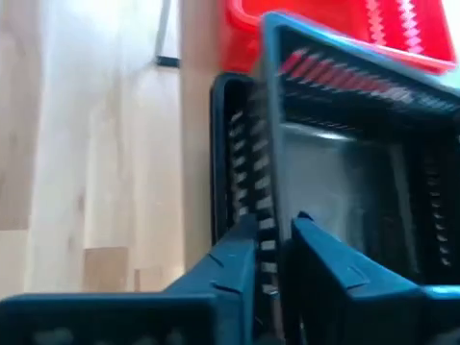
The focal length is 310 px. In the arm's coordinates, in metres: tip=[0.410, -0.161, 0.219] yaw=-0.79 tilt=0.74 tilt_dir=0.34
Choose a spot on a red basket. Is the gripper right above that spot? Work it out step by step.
Red basket: at (398, 27)
Spot straight below the gripper: (173, 253)
Error right in the image ~ 0.152 m
Error up in the image ~ 0.186 m
Image right, in the arm's axes = (cos(yaw), sin(yaw)) = (cos(-0.79), sin(-0.79)) = (0.704, -0.710)
Image up, in the arm's axes = (-sin(yaw), cos(yaw)) = (0.710, 0.704)
Move = error right * image right + error up * image up = 0.152 * (0.704, -0.710) + 0.186 * (0.710, 0.704) = (0.239, 0.023) m
New position = tip + move = (0.410, -0.161) + (0.239, 0.023) = (0.649, -0.138) m
Length of the move = sqrt(0.239**2 + 0.023**2) = 0.240 m
Lined up (within 0.02 m)? 0.240 >= 0.02, so no
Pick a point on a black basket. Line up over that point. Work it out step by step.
Black basket: at (332, 90)
Spot straight below the gripper: (173, 253)
Error right in the image ~ 0.034 m
Error up in the image ~ 0.065 m
Image right, in the arm's axes = (cos(yaw), sin(yaw)) = (cos(-0.79), sin(-0.79)) = (0.704, -0.710)
Image up, in the arm's axes = (-sin(yaw), cos(yaw)) = (0.710, 0.704)
Move = error right * image right + error up * image up = 0.034 * (0.704, -0.710) + 0.065 * (0.710, 0.704) = (0.070, 0.022) m
New position = tip + move = (0.410, -0.161) + (0.070, 0.022) = (0.480, -0.139) m
Length of the move = sqrt(0.070**2 + 0.022**2) = 0.073 m
Lined up already (within 0.02 m)? 0.073 >= 0.02, so no
